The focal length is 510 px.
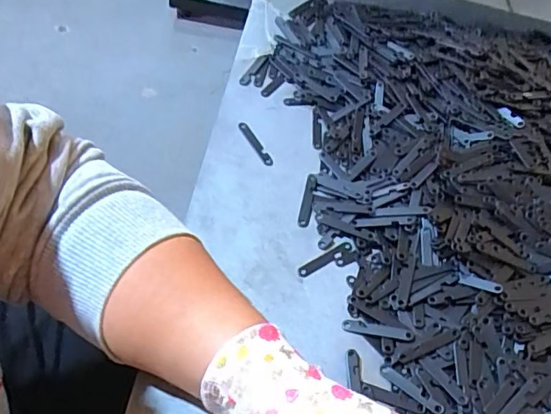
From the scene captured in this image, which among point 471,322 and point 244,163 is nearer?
point 471,322

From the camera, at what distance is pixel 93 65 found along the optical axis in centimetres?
188.5

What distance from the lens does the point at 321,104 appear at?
1.663 ft

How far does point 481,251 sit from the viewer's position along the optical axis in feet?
1.286

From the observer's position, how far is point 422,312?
37.3 centimetres

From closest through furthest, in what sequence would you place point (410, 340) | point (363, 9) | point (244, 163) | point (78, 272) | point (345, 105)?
point (78, 272), point (410, 340), point (244, 163), point (345, 105), point (363, 9)

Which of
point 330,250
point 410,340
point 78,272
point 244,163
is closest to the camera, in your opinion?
point 78,272

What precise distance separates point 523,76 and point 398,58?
0.128 metres

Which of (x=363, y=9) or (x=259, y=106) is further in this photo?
(x=363, y=9)

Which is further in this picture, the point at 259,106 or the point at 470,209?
the point at 259,106

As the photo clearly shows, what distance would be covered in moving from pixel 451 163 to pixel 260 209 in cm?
17.3

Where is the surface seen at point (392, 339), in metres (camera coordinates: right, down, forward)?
(0.085, 0.096, 0.359)

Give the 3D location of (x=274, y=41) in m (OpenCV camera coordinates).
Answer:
(0.002, -0.168, 0.553)

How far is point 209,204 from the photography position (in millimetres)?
425

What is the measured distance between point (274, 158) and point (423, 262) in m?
0.157

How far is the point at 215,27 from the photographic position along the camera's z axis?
1.777 m

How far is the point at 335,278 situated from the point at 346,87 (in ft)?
0.703

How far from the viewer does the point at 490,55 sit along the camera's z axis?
1.731 ft

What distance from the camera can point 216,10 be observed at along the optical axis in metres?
1.776

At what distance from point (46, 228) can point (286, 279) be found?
0.165 metres

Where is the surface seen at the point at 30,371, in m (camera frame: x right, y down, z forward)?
(-0.224, 0.152, 0.485)

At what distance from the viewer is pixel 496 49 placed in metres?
0.534

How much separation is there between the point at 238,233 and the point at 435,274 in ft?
0.520
